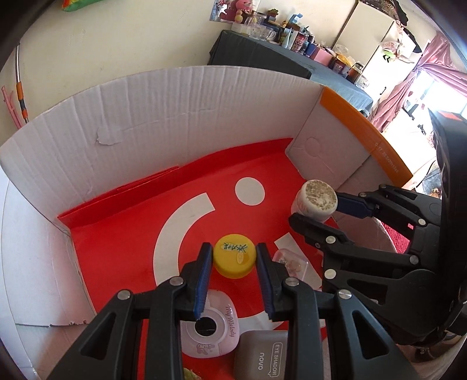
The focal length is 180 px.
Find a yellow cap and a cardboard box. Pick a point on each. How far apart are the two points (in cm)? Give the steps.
Yellow cap: pixel (234, 253), depth ≈ 11.4 cm
Cardboard box: pixel (122, 131), depth ≈ 9.0 cm
Gap in the image plane ≈ 10.5 cm
Depth gap = 11.4 − 9.0 = 2.4 cm
Total distance = √(gap in the image plane² + depth gap²) = √(10.5² + 2.4²) = 10.8 cm
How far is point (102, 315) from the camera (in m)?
0.048
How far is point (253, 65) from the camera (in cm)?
67.7
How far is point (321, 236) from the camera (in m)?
0.118
